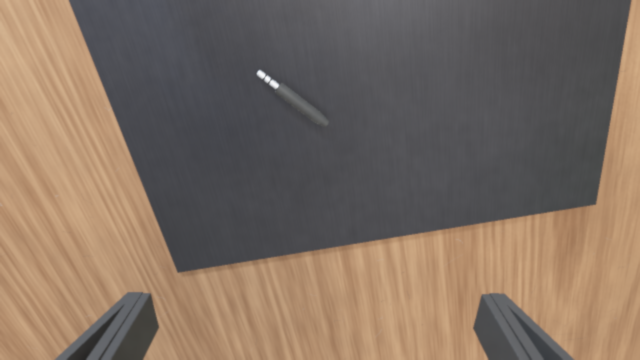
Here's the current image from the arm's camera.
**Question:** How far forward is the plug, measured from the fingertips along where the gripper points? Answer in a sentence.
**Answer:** It's 0.131 meters.

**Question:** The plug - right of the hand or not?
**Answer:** No.

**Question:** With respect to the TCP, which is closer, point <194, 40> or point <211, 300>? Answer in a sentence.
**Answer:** That would be point <194, 40>.

